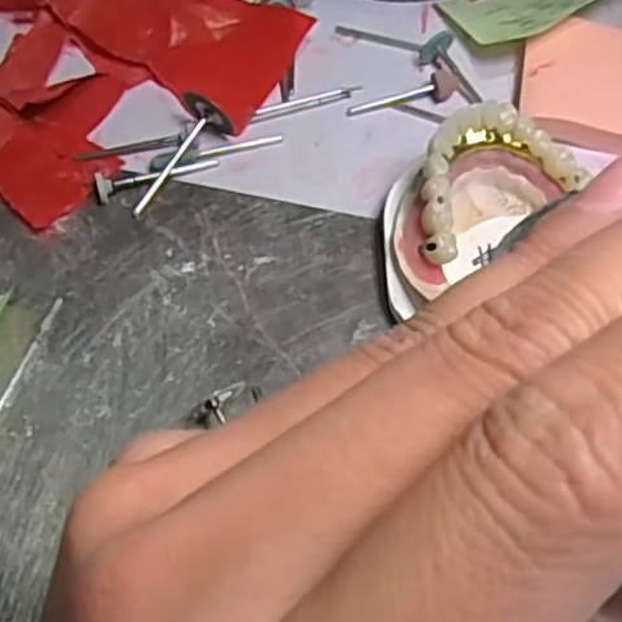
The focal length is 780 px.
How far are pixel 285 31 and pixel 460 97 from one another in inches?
2.78

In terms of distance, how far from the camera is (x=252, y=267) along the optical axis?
10.13 inches

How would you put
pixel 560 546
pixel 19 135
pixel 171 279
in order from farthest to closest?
pixel 19 135 > pixel 171 279 > pixel 560 546

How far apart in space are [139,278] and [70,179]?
0.048m

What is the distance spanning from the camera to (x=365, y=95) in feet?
0.967

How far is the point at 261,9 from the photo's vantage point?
305 millimetres

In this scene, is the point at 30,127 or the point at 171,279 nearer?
the point at 171,279

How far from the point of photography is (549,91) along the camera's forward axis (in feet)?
0.920

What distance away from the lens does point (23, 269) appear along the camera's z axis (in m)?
0.257

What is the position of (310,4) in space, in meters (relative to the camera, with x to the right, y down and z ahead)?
(0.000, -0.120, 0.313)

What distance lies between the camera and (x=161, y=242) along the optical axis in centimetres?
26.2

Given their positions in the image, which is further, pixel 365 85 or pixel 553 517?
pixel 365 85

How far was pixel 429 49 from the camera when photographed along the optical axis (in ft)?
0.969

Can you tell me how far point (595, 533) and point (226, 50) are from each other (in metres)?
0.270

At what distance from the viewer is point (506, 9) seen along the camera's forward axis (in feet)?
1.012

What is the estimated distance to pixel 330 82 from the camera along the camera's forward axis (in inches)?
11.74

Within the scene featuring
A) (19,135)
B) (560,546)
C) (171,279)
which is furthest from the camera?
(19,135)

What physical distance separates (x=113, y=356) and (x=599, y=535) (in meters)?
0.198

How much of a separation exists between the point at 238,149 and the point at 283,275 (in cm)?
5.5

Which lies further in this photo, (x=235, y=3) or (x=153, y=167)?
(x=235, y=3)

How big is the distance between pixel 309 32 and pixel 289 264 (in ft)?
0.343

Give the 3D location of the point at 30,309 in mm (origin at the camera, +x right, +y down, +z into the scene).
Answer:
(-89, -1, 249)

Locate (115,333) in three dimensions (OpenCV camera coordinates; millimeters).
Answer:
(-61, 7, 246)
